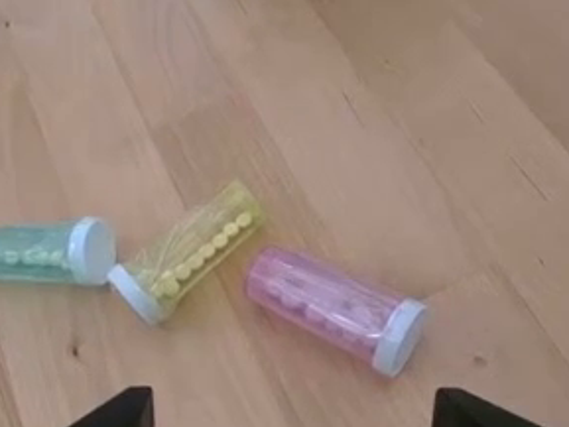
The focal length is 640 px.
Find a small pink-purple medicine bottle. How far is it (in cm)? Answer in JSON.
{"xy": [361, 315], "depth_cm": 21.7}
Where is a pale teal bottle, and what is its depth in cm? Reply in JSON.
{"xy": [60, 252], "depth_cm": 25.0}
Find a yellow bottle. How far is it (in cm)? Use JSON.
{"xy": [170, 266], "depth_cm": 24.6}
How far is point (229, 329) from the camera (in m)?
0.25
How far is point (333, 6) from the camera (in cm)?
29.7
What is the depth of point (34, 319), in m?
0.27
